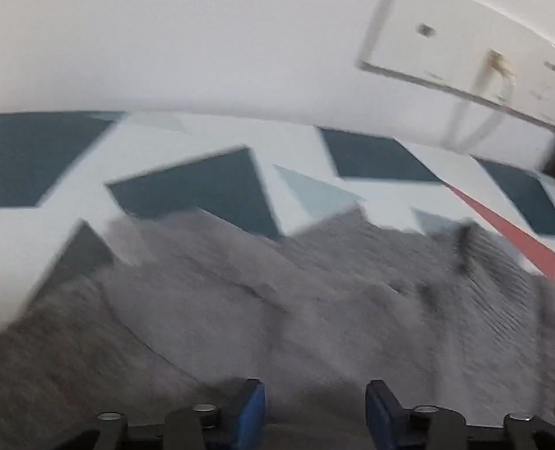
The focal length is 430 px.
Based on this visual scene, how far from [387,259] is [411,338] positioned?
0.050 m

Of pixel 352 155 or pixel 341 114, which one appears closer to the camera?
pixel 352 155

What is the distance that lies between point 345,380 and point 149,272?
0.315 feet

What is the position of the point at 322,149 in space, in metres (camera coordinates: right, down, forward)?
(0.032, -0.056, 0.313)

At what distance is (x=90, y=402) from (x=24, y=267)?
0.076 meters

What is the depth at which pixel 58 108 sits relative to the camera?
12.31 inches

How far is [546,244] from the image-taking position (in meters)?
0.333

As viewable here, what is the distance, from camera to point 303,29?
323mm

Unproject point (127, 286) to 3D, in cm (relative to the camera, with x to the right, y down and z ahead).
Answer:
(-6.4, 2.4, 17.3)

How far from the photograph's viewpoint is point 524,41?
354 mm

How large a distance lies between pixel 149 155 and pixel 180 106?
109 millimetres

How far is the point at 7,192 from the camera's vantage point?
0.648 ft

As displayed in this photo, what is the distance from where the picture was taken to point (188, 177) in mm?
246

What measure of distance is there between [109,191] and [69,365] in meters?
0.106

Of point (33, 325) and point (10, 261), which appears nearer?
point (33, 325)

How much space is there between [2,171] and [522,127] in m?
0.505

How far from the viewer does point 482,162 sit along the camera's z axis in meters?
0.406

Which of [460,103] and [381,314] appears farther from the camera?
[460,103]

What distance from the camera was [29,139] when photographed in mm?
231

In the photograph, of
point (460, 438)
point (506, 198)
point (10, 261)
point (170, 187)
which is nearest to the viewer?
point (460, 438)

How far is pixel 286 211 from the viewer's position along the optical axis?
0.819ft

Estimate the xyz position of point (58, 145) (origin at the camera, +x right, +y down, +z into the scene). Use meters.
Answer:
(-0.133, -0.052, 0.235)

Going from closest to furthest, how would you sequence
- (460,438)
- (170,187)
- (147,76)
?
(460,438), (170,187), (147,76)
